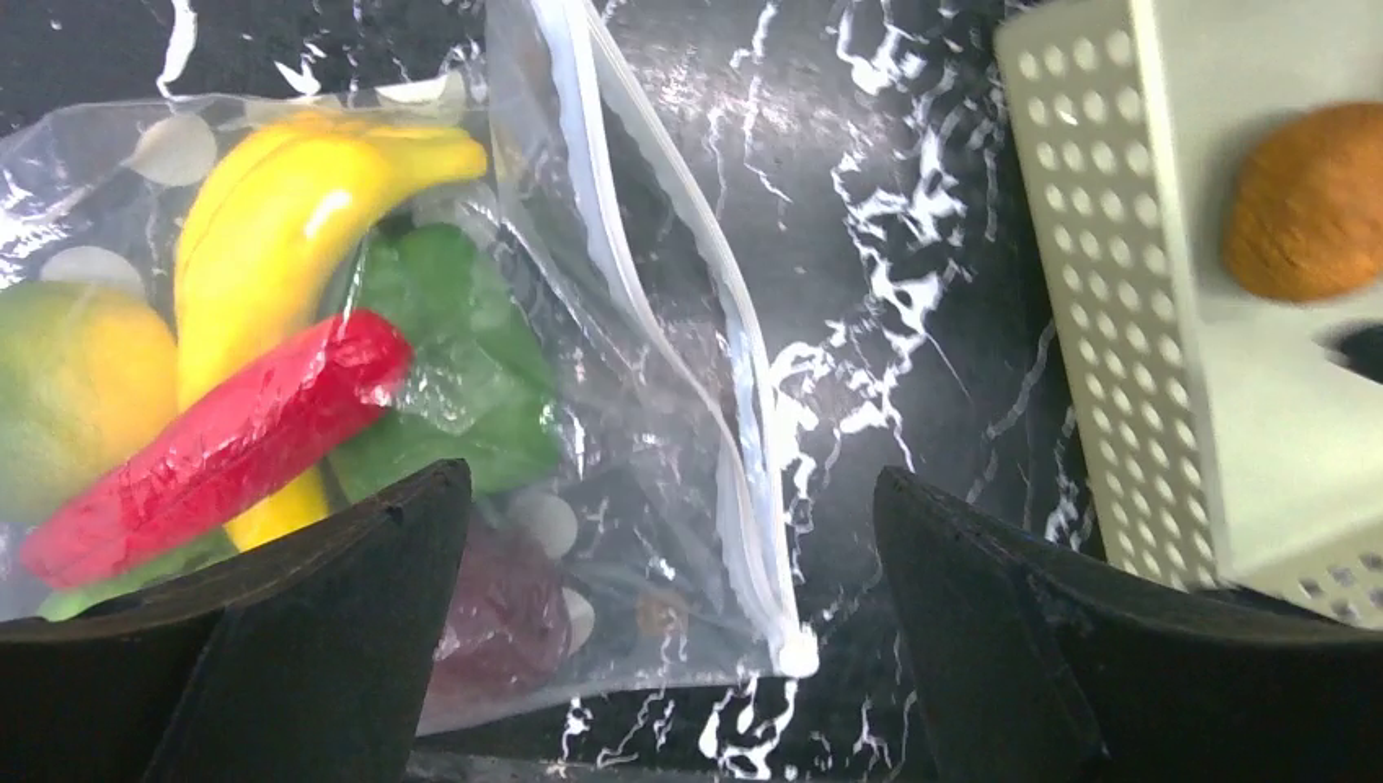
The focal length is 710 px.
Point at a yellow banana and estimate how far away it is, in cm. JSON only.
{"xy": [318, 172], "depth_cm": 18.5}
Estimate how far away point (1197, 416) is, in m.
0.22
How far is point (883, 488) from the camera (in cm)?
14.4
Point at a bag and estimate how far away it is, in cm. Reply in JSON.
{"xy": [333, 294], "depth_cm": 19.2}
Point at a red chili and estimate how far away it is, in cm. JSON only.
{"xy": [313, 390], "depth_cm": 18.1}
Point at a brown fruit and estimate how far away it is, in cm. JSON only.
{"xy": [1303, 229], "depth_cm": 24.5}
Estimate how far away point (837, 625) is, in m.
0.33
